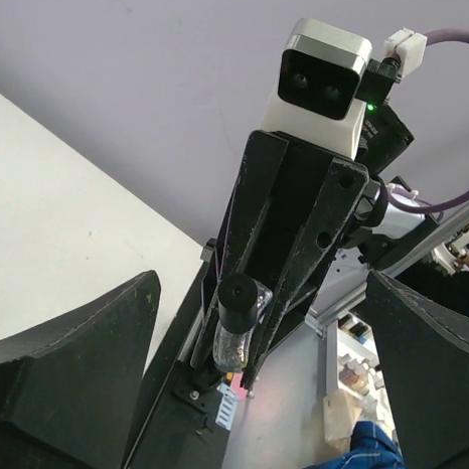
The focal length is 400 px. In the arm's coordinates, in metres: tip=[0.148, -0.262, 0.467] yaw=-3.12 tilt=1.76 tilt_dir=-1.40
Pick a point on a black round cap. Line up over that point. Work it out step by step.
Black round cap: at (238, 290)
Going straight down, the gripper lands at: (249, 289)
Offset right in the image ≈ -0.004 m
Offset up in the image ≈ -0.001 m
Image right, in the arm's axes = (cos(yaw), sin(yaw)) = (cos(-3.12), sin(-3.12)) = (-1.000, -0.022)
Image up, in the arm's axes = (-sin(yaw), cos(yaw)) = (0.022, -1.000)
Move = offset right · image right + offset up · image up = -0.004 · (-1.000, -0.022) + (-0.001) · (0.022, -1.000) = (0.004, 0.001) m
Goal = tip + move = (0.148, -0.262) + (0.004, 0.001) = (0.152, -0.261) m
Distance to move = √(0.004² + 0.001²) = 0.004 m
Lined up before moving (within 0.02 m)? 0.004 < 0.02, so yes
